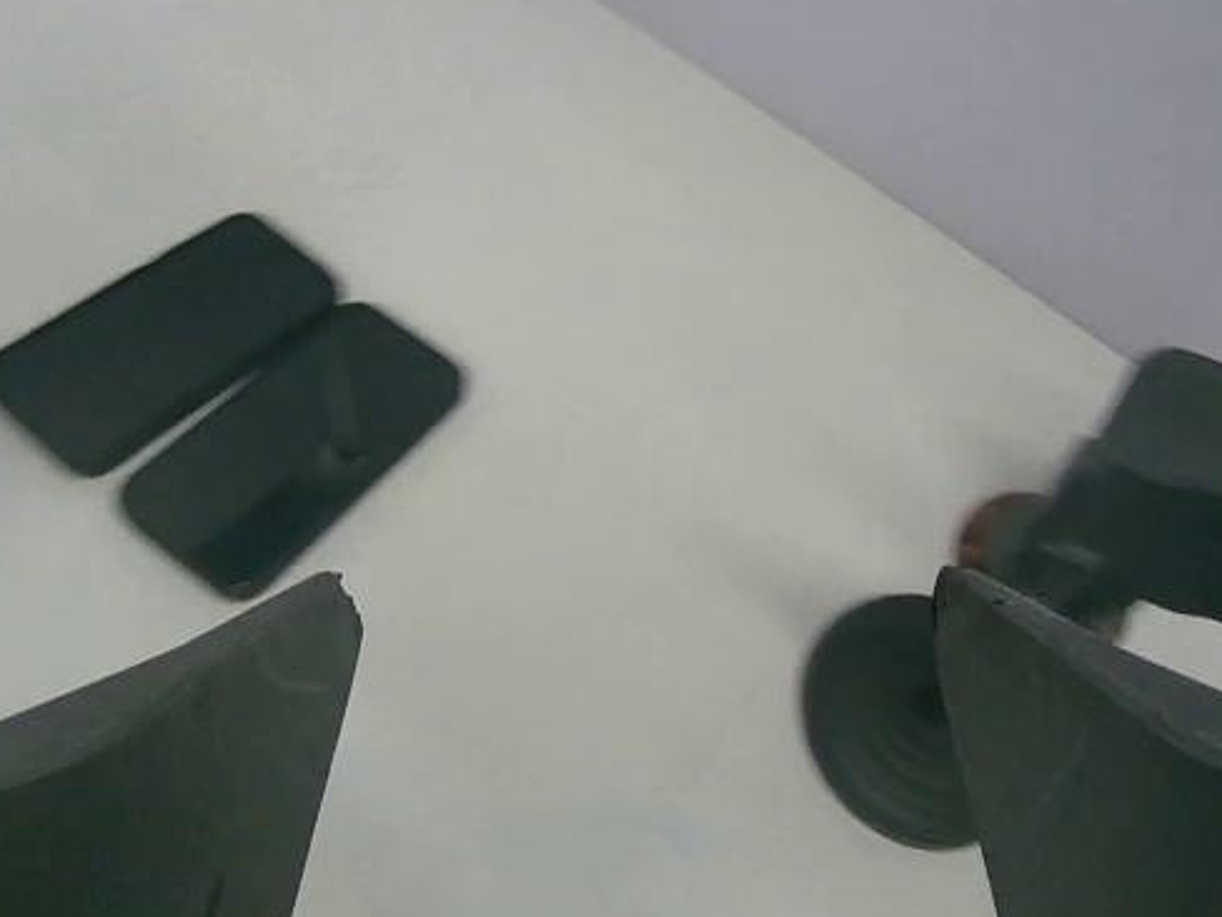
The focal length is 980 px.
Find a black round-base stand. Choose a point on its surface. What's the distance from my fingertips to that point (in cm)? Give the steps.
Where the fingertips would meet: pixel (644, 595), depth: about 14.9 cm
Black round-base stand: pixel (870, 685), depth: about 42.1 cm
Ahead = object depth - fingertip depth = 42.1 - 14.9 = 27.2 cm
Right of the fingertips: about 9.5 cm
Down from the fingertips: about 7.1 cm
Distance = sqrt(ahead^2 + right^2 + down^2) = sqrt(27.2^2 + 9.5^2 + 7.1^2) = 29.7 cm
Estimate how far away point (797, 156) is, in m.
0.611
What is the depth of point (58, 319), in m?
0.431
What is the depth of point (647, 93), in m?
0.610
